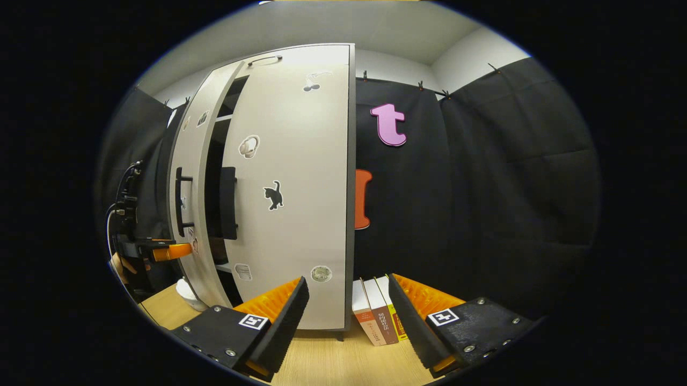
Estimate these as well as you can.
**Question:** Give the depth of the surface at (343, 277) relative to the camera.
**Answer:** I'd say 329 millimetres.

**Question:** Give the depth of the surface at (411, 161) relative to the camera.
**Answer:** I'd say 797 millimetres.

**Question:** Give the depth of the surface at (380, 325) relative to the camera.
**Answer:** I'd say 326 millimetres.

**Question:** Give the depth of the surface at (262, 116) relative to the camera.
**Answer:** I'd say 290 millimetres.

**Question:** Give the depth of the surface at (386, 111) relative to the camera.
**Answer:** I'd say 809 millimetres.

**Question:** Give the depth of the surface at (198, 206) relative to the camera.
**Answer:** I'd say 275 millimetres.

